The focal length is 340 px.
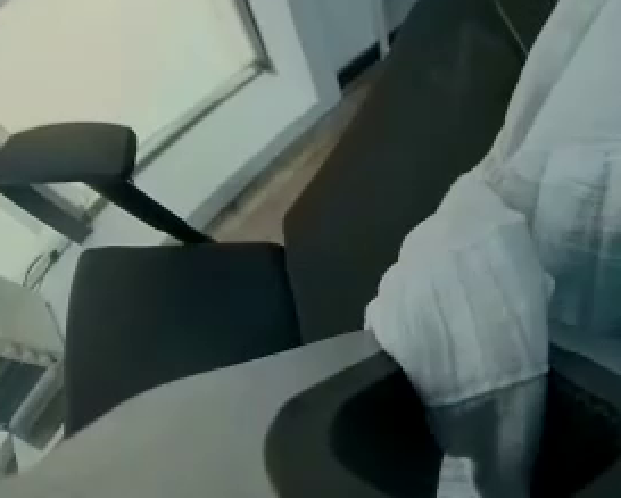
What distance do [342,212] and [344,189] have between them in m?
0.02

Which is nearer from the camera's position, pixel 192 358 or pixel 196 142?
pixel 192 358

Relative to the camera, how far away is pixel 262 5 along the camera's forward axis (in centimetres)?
95.0

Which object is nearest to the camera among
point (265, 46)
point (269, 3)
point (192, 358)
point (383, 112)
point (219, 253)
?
point (383, 112)

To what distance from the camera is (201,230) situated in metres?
1.24

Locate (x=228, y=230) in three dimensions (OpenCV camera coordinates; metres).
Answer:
(-0.268, -0.054, 1.213)

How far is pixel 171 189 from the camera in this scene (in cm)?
121.9

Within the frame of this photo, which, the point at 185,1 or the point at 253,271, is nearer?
the point at 253,271

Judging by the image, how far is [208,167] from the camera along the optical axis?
121.0 cm

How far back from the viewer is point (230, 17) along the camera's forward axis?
1.10 metres

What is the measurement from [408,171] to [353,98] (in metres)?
1.12

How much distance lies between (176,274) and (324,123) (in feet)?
2.71

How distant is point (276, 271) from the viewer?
0.65m

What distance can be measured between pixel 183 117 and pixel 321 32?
2.028 ft

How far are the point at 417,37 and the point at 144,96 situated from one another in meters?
1.16

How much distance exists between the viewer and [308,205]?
0.45 m

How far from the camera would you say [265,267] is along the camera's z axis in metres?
0.65

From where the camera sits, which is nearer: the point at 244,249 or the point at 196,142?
the point at 244,249

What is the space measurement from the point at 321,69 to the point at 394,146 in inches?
37.80

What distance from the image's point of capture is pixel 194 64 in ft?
3.81

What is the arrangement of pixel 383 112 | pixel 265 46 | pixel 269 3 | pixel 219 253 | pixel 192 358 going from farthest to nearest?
pixel 265 46, pixel 269 3, pixel 219 253, pixel 192 358, pixel 383 112

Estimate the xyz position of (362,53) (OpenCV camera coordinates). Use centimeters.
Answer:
(15.9, -74.6, 119.6)

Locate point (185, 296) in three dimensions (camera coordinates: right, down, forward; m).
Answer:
(-0.214, 0.085, 0.645)
